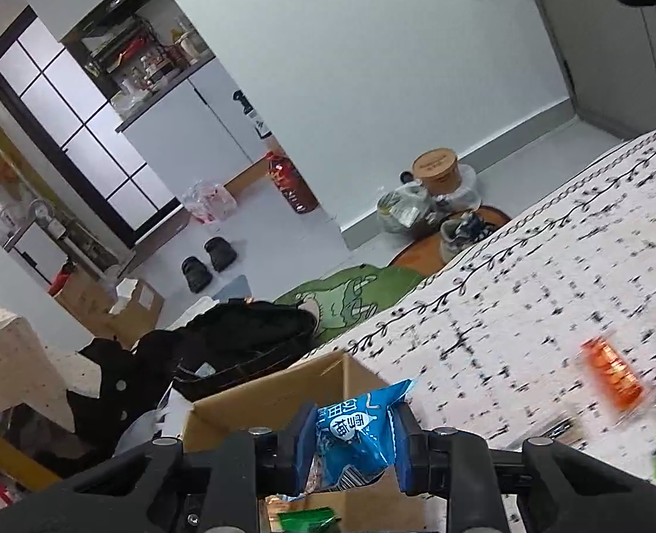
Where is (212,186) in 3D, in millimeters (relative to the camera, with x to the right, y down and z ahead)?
(-631, -441, 2329)

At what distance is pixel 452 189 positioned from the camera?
4.065 ft

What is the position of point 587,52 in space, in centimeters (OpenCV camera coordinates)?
(75.8, -66.4, 104.1)

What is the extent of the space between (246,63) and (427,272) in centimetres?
78.5

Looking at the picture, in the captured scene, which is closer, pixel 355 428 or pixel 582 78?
pixel 355 428

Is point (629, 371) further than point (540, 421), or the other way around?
point (540, 421)

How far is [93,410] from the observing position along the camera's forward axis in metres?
1.194

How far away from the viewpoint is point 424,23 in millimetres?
1137

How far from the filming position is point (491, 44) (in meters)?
1.179

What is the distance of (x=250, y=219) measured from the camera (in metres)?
2.156

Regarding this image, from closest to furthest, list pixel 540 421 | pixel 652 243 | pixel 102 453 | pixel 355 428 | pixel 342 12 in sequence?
pixel 355 428 → pixel 540 421 → pixel 652 243 → pixel 342 12 → pixel 102 453

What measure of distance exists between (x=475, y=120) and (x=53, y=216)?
271.9cm

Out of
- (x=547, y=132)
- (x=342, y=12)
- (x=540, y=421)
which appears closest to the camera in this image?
(x=540, y=421)

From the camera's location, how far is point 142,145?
2.338m

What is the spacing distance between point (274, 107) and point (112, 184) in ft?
7.130

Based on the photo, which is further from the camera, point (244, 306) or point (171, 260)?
point (171, 260)

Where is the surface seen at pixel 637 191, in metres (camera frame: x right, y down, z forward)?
(0.283, -0.077, 0.331)

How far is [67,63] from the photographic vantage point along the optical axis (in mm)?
2390

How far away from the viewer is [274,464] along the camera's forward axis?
8.9 cm

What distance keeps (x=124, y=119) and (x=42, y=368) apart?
1.925m

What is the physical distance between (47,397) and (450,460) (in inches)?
51.60

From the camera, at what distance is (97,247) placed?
9.569 feet

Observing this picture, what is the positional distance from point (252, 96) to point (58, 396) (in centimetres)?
104.7
